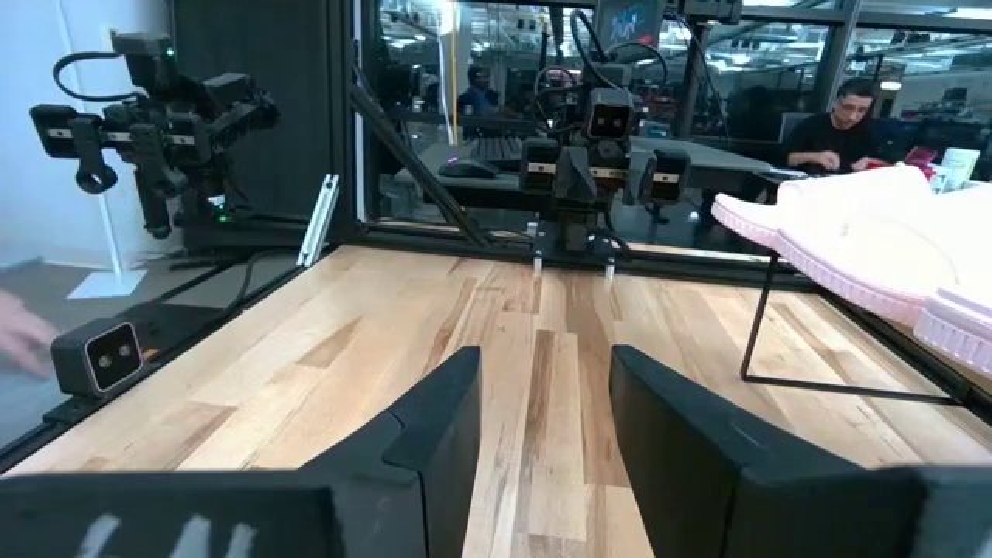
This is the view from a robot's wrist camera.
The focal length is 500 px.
Approach-axis distance from fingertips to the slide at <868, 233>, please.
Options: 377 mm | 807 mm | 176 mm
Answer:
176 mm
distance left right from fingers to the slide at <868, 233>?
Options: right: 195 mm | left: 195 mm
Answer:
right: 195 mm
